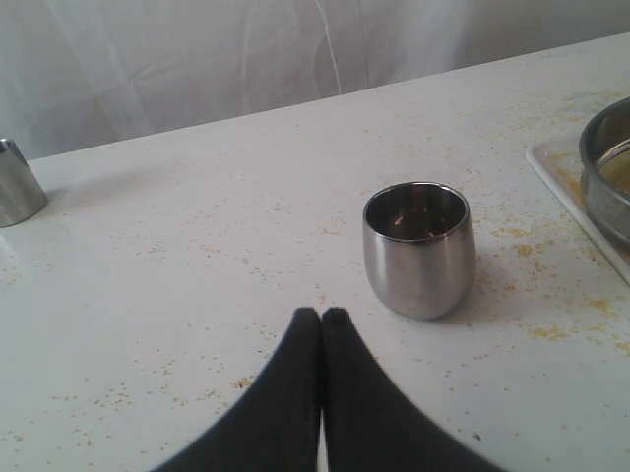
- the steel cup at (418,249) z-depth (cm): 28.2
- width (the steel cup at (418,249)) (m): 0.069
